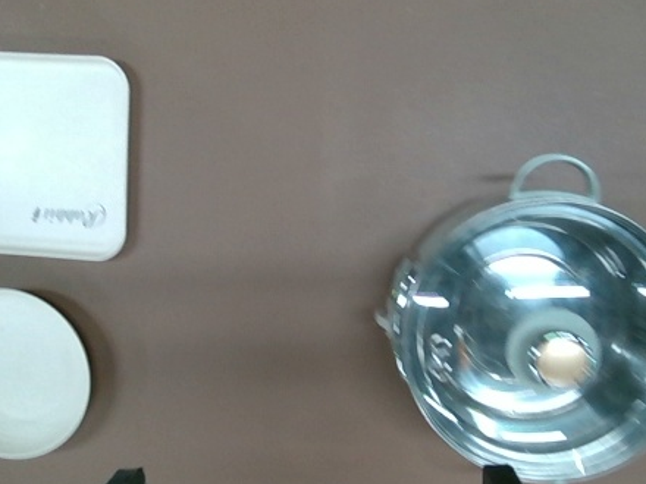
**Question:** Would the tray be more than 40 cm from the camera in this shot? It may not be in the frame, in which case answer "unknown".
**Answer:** yep

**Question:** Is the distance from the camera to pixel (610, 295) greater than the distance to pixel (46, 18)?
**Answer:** nope

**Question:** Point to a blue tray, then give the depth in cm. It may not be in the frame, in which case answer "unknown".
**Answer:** unknown

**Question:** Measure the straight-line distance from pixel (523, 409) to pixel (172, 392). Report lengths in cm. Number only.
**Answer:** 38.5

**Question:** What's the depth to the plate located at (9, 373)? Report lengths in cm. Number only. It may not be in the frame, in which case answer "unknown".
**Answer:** 67.6

